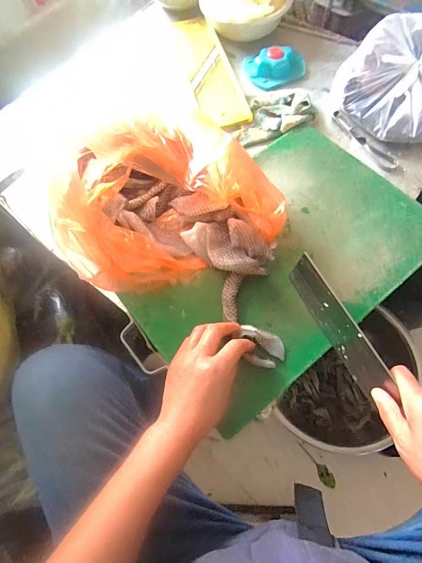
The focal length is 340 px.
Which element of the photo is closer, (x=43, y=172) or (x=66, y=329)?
(x=66, y=329)

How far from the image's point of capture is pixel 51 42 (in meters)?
1.016

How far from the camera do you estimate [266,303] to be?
1.613 ft

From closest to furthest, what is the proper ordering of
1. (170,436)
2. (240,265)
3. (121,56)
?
(170,436)
(240,265)
(121,56)

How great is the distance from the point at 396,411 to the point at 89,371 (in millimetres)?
350

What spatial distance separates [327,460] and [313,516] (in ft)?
1.554

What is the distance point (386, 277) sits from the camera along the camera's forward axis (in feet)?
1.627

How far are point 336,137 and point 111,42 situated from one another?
60.6 cm

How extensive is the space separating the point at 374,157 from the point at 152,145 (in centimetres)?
39.6

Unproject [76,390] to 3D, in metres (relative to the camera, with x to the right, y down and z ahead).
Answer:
(-0.156, 0.126, 0.394)

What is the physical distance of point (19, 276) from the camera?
0.605 meters

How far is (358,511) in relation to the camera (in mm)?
722

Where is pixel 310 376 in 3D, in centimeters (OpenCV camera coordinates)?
(24.0, 22.9, 81.9)

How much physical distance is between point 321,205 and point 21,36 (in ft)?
3.351

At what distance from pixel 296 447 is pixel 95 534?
1.917 ft

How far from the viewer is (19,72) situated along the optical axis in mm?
1028

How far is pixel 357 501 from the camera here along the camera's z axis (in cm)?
72.9

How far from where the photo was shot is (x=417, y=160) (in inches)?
23.95

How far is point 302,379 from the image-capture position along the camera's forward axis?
0.824 metres

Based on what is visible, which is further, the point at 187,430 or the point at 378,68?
the point at 378,68

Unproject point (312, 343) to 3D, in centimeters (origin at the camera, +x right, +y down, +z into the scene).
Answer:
(13.8, 8.4, 46.5)

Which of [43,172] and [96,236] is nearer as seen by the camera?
[96,236]

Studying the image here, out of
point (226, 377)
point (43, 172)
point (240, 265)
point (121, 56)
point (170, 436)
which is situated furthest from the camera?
point (121, 56)
